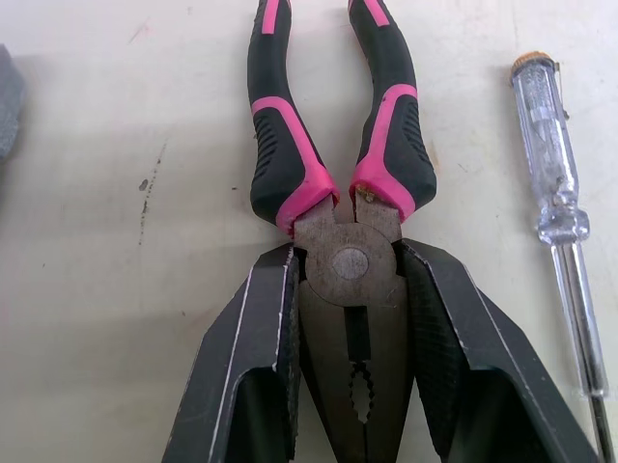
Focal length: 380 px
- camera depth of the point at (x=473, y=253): 0.10 metres
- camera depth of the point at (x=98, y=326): 0.10 metres
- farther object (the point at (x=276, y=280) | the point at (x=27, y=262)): The point at (x=27, y=262)
